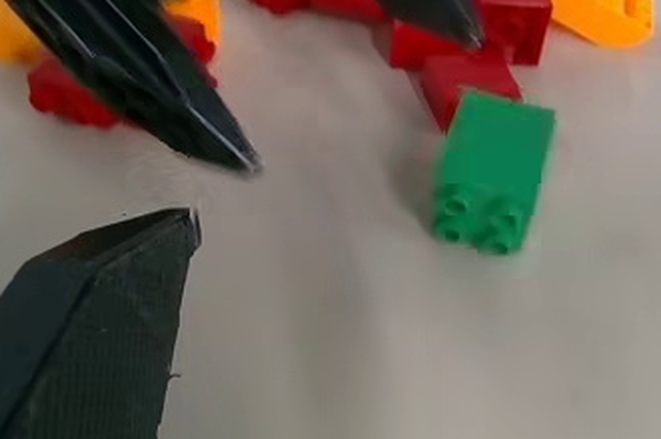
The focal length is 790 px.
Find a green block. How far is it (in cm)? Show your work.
Position in the image: (496, 152)
Edges: (473, 243), (507, 100)
Size in pixels = sqrt((507 - 473)^2 + (243 - 100)^2) = 147 px
Physical size: about 5.1 cm
Depth = focal length * physical size / size in pixels = 790 * 5.1 / 147 = 27.4 cm
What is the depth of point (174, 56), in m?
0.169
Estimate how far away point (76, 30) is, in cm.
17.0
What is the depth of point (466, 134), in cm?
25.6
